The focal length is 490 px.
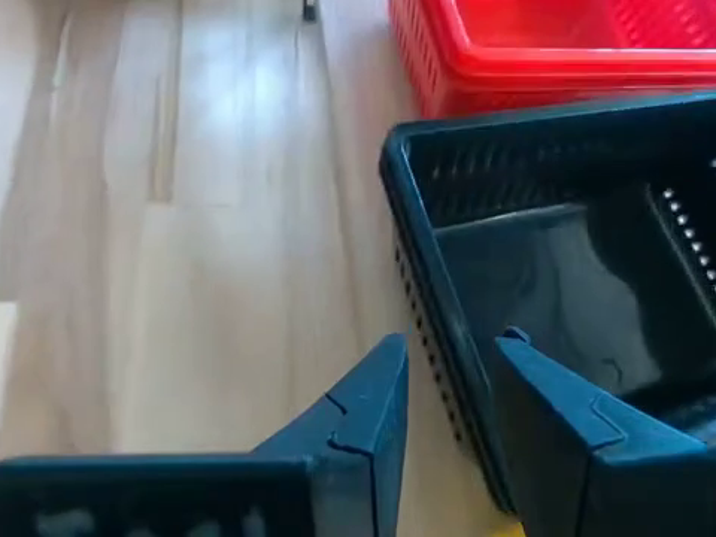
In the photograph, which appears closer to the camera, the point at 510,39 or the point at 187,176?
the point at 187,176

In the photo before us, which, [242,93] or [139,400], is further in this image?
[242,93]

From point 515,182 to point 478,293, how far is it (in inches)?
2.45

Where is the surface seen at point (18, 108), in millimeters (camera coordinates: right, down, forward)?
(-168, -80, 257)

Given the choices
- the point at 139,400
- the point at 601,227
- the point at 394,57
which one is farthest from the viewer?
the point at 394,57

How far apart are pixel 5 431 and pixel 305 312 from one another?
12.5 cm

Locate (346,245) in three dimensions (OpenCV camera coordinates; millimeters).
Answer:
(-5, -12, 258)

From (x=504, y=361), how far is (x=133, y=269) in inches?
7.74

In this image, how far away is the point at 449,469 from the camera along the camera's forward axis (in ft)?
0.73

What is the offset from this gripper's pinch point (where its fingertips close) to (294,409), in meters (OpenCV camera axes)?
(-0.050, 0.045, 0.114)

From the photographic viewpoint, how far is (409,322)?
0.25 m

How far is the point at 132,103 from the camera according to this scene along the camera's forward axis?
27.0cm

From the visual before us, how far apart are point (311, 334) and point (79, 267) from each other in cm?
10.8

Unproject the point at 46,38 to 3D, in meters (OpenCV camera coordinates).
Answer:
(-0.166, -0.124, 0.276)

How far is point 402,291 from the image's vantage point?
0.25 metres

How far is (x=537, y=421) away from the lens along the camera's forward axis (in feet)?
0.24

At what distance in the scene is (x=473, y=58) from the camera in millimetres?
223

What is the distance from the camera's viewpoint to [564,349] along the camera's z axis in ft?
0.80

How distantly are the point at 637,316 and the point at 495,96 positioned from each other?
5.73 inches

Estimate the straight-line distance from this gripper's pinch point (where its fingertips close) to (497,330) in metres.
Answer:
0.15

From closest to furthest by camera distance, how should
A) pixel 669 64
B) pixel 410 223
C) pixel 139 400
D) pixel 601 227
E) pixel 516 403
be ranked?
1. pixel 516 403
2. pixel 410 223
3. pixel 139 400
4. pixel 669 64
5. pixel 601 227

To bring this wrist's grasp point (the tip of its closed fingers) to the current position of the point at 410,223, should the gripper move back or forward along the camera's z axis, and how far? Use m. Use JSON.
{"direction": "forward", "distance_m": 0.085}

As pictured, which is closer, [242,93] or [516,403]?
[516,403]

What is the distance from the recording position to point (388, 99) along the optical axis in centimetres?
30.2

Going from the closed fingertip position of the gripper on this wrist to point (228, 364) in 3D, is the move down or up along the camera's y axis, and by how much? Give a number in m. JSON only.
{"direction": "down", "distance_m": 0.025}

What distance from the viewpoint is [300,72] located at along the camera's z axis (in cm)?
29.8

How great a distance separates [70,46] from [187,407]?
207mm
